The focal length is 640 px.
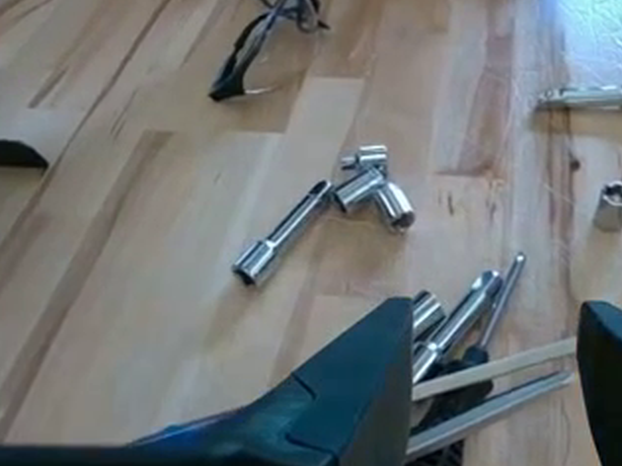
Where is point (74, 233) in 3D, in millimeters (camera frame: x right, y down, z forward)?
(-124, 0, 369)

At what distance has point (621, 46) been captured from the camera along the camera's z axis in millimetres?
389

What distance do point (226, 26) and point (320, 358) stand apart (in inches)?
16.72

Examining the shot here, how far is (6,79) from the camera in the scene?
46.9 cm

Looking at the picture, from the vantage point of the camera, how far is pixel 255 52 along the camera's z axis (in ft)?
1.32

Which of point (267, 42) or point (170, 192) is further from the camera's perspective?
point (267, 42)

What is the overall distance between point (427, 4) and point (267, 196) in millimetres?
200

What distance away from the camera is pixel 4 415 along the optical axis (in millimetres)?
308

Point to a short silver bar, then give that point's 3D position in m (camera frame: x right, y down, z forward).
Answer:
[599,95], at (0.170, -0.081, 0.354)

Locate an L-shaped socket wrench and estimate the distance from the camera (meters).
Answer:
[309, 214], 0.338 meters

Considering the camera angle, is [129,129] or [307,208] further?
[129,129]

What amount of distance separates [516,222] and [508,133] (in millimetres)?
67

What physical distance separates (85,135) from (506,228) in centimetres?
26.2

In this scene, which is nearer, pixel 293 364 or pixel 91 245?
pixel 293 364

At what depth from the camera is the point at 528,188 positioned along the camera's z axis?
1.088ft

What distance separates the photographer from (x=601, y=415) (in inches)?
3.40

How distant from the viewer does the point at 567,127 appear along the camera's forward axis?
35.4 cm

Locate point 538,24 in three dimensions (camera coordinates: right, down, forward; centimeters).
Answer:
(15.6, -14.4, 41.7)

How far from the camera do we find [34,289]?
1.148ft
